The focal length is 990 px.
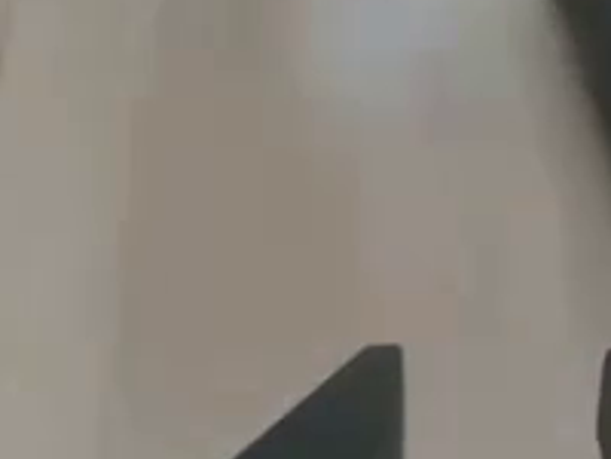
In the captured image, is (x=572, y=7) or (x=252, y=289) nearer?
(x=252, y=289)

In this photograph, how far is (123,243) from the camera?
0.978ft

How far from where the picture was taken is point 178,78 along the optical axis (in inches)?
13.45

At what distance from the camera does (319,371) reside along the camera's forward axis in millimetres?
279

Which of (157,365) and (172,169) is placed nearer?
(157,365)

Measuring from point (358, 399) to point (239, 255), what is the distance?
0.21 metres

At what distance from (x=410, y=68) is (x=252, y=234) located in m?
0.10

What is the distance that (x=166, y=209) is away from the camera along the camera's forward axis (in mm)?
307

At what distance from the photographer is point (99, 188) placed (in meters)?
0.31

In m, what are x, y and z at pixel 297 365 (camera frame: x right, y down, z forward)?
(-0.002, 0.038, 0.279)

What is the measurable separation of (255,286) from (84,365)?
0.05m

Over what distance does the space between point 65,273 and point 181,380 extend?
47 millimetres

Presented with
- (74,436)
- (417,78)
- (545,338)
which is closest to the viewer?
(74,436)

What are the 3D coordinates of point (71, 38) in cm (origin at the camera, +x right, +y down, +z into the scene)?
(-7.8, -6.4, 34.7)

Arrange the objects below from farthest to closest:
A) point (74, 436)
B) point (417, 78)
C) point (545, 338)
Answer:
1. point (417, 78)
2. point (545, 338)
3. point (74, 436)

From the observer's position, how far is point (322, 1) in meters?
0.38

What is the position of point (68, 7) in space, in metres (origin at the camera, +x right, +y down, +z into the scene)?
(-0.081, -0.077, 0.355)

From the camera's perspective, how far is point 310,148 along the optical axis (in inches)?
12.98

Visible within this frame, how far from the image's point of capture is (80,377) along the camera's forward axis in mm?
269

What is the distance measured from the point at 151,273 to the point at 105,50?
93 mm

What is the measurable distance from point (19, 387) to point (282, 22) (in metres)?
0.17

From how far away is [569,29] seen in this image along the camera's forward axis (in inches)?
15.13
